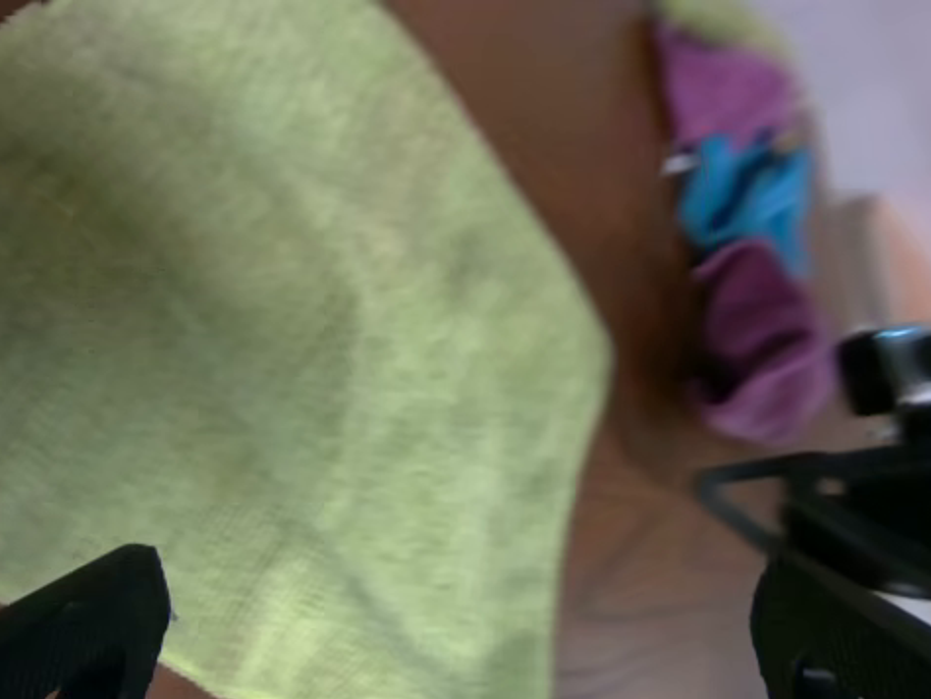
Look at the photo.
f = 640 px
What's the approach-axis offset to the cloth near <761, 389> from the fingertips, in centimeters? 30.8 centimeters along the approach axis.
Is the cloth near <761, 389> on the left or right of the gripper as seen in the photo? Right, judging by the image.
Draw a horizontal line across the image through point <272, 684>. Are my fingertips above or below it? In the image, the fingertips are above point <272, 684>.
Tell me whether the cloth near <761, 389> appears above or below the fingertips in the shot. The cloth near <761, 389> appears above the fingertips in the shot.
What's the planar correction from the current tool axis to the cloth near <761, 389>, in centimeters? You'd move 20.8 centimeters right and 14.0 centimeters down.
